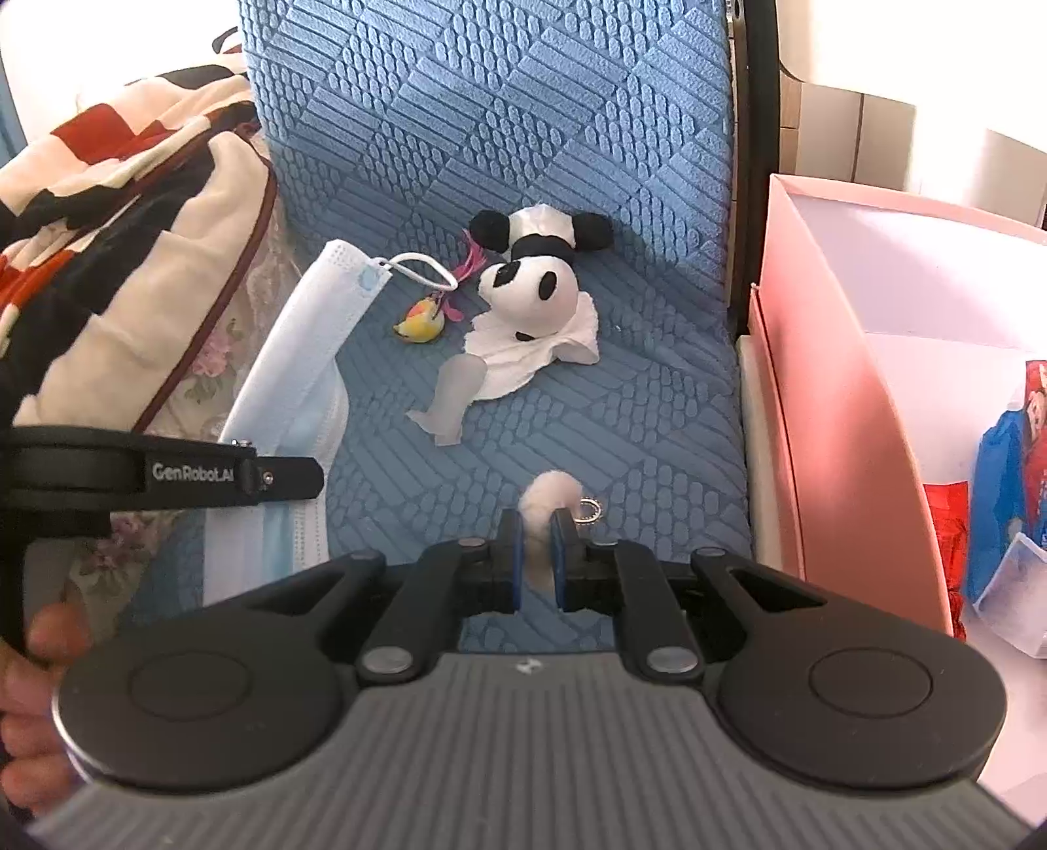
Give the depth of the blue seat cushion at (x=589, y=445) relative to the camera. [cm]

roughly 28.0 cm

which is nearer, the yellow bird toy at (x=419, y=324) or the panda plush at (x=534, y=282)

the panda plush

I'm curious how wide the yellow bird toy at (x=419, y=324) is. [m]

roughly 0.038 m

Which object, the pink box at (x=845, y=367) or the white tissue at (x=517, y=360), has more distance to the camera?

the white tissue

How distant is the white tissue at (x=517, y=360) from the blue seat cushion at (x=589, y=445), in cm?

roughly 7.9 cm

